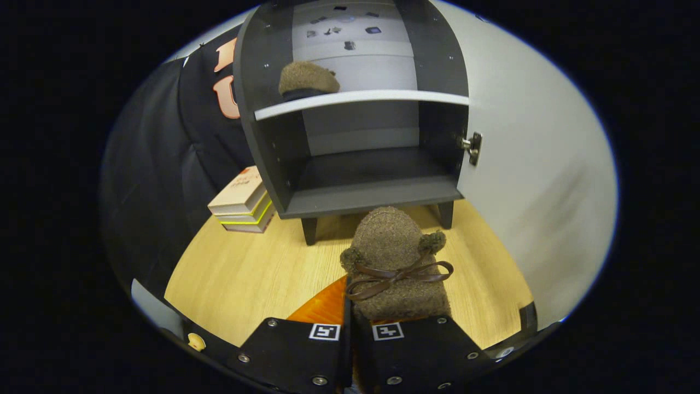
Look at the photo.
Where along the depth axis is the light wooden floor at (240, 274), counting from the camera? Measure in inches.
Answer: 12.3 in.
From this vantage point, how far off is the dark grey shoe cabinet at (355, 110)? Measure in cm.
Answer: 42.9 cm.
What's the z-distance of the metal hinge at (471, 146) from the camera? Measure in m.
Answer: 0.216 m.
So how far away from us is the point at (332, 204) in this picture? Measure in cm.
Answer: 29.8 cm.
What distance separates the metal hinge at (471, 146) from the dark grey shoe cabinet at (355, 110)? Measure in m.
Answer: 0.338 m.
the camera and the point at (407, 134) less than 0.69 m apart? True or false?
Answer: True.
